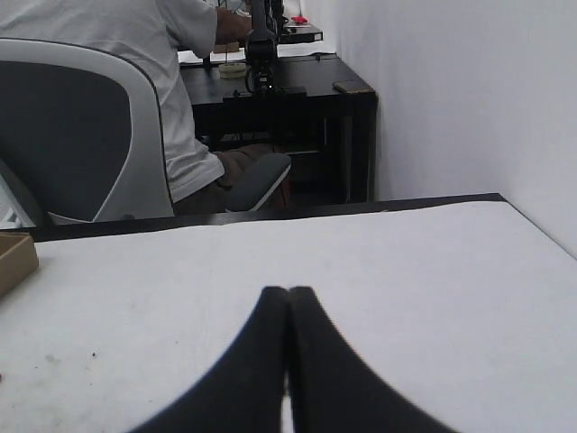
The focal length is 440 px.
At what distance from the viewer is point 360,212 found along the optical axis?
0.611 m

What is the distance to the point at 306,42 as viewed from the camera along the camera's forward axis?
252.9 centimetres

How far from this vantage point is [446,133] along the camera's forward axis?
32.66 inches

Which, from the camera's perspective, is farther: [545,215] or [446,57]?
[446,57]

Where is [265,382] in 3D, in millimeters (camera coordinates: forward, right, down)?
(73, -4, 30)

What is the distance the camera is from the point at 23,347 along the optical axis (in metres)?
0.401

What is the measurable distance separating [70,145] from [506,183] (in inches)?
27.43

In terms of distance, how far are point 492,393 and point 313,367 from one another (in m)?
0.313

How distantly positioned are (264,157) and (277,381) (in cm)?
99.9

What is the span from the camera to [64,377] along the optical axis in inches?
14.42

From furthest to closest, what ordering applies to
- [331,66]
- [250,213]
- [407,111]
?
[331,66]
[407,111]
[250,213]

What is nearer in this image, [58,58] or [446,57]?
[58,58]

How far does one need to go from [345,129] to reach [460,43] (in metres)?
0.804

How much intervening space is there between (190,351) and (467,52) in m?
0.613

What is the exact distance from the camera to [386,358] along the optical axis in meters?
0.367

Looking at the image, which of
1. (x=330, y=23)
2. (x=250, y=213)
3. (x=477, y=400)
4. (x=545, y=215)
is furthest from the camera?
(x=330, y=23)

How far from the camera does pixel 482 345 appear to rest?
37.4 centimetres

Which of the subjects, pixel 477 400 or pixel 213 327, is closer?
pixel 477 400

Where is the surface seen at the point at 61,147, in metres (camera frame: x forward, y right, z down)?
(0.761, -0.394, -0.085)

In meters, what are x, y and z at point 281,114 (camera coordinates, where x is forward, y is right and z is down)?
(1.394, -0.030, -0.263)

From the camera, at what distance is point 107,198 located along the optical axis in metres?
0.807

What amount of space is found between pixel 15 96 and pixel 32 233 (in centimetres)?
24.8

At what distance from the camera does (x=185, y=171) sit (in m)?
0.915
